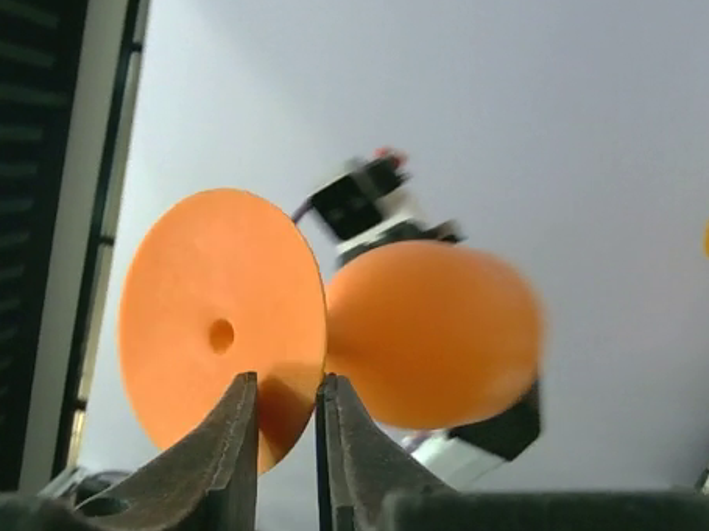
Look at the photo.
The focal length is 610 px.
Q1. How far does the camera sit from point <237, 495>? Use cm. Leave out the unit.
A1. 8.0

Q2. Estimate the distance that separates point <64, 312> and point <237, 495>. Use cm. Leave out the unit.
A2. 313.3

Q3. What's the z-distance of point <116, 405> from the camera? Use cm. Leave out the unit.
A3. 100.6

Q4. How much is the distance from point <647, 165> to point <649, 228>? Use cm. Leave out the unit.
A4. 8.3

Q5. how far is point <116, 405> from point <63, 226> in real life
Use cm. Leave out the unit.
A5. 209.2

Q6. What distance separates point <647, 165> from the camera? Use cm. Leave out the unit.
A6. 82.3

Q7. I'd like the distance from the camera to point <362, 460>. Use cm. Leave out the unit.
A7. 8.7

